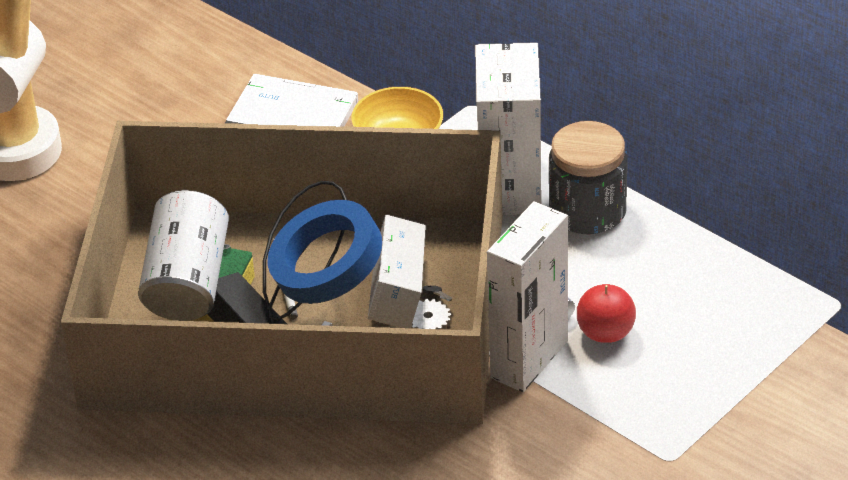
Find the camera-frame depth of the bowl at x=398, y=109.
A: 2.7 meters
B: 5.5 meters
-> A
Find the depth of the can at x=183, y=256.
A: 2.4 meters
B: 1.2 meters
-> A
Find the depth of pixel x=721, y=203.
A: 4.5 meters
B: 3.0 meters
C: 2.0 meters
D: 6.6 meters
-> B
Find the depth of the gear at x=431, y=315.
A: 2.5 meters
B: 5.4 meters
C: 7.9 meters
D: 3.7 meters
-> A
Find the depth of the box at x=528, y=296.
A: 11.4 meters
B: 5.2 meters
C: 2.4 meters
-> C
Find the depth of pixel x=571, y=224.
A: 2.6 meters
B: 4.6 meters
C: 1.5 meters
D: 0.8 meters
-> A
